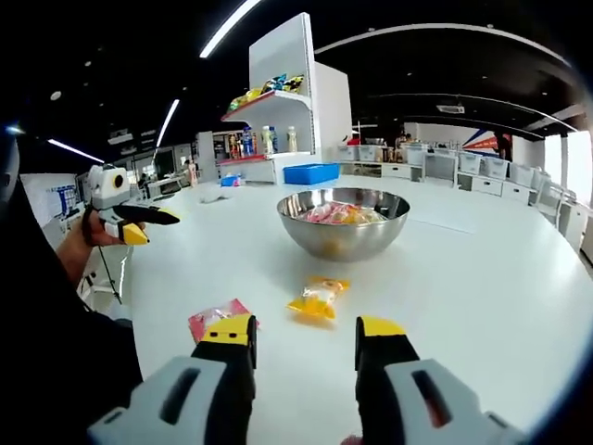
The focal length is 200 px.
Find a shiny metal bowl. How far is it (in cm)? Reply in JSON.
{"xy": [343, 232], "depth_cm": 21.0}
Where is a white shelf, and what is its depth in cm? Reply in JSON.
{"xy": [283, 131], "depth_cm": 124.9}
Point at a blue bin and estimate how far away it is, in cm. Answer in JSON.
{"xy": [312, 174], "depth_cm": 94.6}
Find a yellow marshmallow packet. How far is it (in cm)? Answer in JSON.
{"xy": [319, 299], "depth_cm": 20.0}
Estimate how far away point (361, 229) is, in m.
0.20
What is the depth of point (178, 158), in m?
5.53
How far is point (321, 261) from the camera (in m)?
0.30
